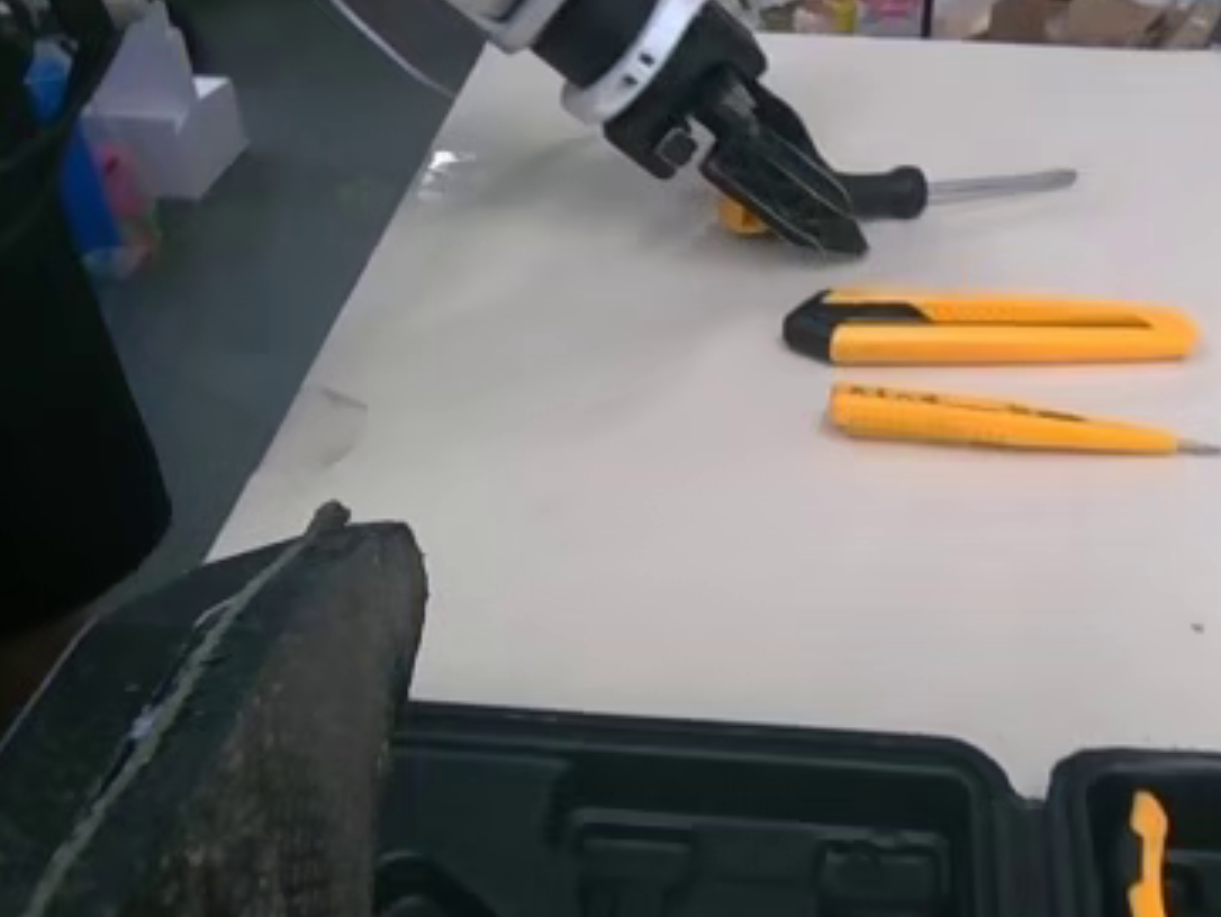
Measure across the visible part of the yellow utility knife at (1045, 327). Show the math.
Real size ≈ 14.1 cm
Edge pixels: (784, 327), (1195, 327)
Apparent size = 1195 - 784 = 411 px
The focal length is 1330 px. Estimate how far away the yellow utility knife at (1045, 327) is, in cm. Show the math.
Distance = focal length * real size / apparent size = 1330 * 14.1 / 411 = 45.6 cm
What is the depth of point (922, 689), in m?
0.330
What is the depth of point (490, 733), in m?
0.291
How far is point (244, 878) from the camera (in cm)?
6.6
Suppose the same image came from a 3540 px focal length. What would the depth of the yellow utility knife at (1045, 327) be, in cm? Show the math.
Distance = focal length * real size / apparent size = 3540 * 14.1 / 411 = 121.4 cm
